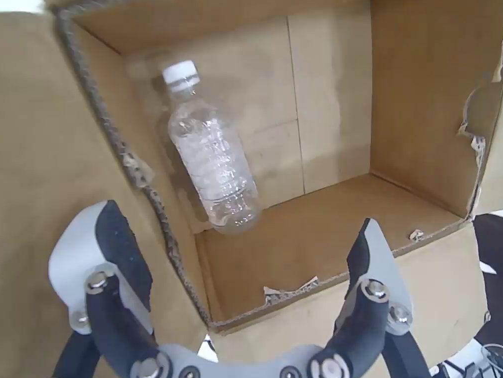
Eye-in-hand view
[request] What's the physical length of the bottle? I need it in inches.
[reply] about 7.1 inches
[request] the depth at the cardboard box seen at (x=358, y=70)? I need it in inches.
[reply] about 11.7 inches
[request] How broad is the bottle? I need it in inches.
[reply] about 2.5 inches
